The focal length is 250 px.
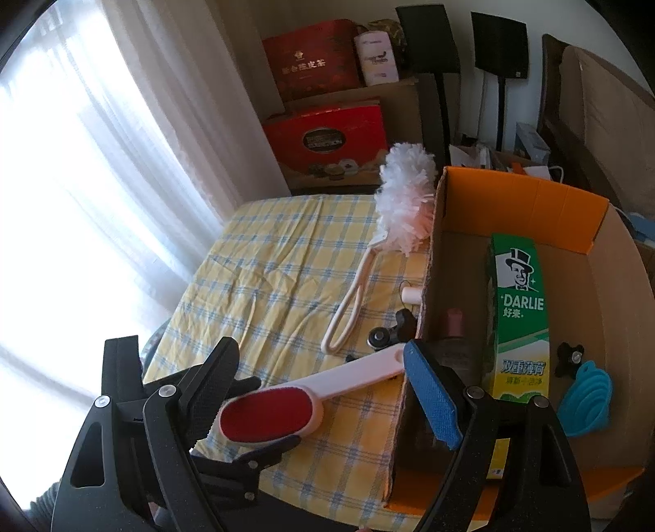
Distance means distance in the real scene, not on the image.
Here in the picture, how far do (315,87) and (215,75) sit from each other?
0.904ft

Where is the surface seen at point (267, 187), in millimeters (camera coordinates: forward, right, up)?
(604, -135, 214)

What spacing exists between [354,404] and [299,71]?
0.708 metres

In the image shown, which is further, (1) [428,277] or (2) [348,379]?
(2) [348,379]

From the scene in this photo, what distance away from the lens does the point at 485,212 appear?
0.240 m

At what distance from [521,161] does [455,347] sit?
71.5cm

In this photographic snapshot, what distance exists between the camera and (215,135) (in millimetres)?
436

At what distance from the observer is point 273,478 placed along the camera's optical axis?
0.573 ft

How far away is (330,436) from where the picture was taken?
19.2 centimetres

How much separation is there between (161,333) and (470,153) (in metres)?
0.943

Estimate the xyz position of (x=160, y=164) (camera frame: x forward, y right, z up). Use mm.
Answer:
(358, -290, 194)

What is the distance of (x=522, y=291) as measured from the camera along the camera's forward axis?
0.565 ft

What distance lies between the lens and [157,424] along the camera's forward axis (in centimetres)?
5.1

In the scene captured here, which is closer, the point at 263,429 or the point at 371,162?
the point at 263,429

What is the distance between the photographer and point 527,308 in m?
0.163

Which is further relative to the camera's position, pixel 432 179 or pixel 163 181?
pixel 163 181

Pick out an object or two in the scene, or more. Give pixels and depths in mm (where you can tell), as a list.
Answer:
- blue collapsible funnel [588, 397]
- green toothpaste carton [518, 315]: 162 mm

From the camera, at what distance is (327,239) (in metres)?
0.340
